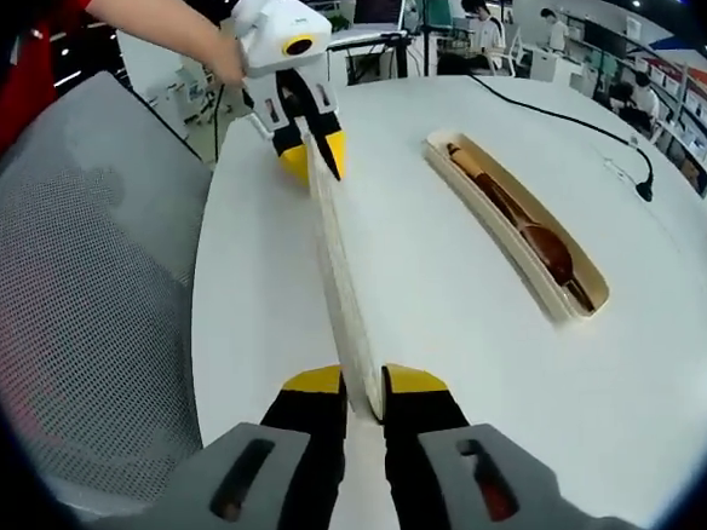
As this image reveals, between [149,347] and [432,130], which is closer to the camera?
[149,347]

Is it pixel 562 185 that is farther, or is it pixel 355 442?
pixel 562 185

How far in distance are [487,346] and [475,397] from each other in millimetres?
35

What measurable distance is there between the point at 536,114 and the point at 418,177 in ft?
1.207

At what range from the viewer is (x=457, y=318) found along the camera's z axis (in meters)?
0.160

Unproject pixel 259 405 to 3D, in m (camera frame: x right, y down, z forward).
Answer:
(-0.062, 0.093, 0.142)

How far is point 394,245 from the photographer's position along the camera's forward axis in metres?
0.203

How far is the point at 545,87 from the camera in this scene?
47.4 centimetres

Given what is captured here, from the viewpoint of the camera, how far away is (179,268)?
0.241 metres

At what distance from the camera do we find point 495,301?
0.161 m

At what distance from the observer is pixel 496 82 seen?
0.464 metres

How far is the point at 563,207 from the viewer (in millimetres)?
201

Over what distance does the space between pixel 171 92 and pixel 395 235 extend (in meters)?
4.279

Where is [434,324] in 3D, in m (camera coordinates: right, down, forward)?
(0.053, 0.040, 0.160)

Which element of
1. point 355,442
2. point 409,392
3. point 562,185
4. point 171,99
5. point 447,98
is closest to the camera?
point 409,392

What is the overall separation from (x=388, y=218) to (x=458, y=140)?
0.463ft

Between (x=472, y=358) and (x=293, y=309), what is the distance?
0.128m

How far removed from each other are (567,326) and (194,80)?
4.499m

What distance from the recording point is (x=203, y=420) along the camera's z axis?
5.34 inches

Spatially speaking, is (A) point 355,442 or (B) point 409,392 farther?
(A) point 355,442

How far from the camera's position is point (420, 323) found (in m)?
0.162

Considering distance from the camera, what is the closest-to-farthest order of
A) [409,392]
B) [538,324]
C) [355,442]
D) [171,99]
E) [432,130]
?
1. [409,392]
2. [355,442]
3. [538,324]
4. [432,130]
5. [171,99]

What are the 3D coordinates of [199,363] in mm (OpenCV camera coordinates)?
(-120, 78, 162)
